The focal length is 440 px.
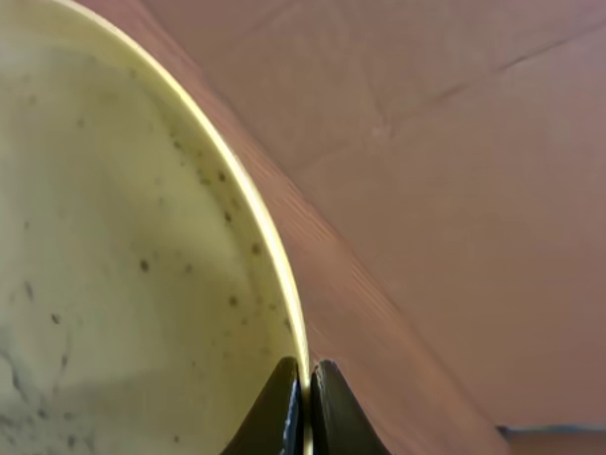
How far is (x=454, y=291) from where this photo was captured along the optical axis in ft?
1.919

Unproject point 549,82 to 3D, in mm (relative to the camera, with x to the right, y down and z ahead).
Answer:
(211, -125, 367)

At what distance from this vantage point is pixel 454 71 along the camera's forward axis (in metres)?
0.382

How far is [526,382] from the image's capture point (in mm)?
700

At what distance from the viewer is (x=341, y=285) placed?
1.659ft

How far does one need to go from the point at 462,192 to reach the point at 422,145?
0.074 m

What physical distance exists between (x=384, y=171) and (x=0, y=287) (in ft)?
1.315

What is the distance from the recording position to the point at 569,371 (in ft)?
2.138

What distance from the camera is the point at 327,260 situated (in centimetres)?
49.9

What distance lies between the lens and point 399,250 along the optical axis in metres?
0.557

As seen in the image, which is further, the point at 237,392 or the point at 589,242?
the point at 589,242

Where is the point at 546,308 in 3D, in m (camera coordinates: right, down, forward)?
(0.320, 0.106, 0.566)

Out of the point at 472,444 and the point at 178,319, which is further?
the point at 472,444

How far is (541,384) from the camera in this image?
69.3 cm

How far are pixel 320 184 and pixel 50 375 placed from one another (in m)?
0.405

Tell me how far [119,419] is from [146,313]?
0.034 metres

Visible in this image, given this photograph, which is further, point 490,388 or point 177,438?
point 490,388
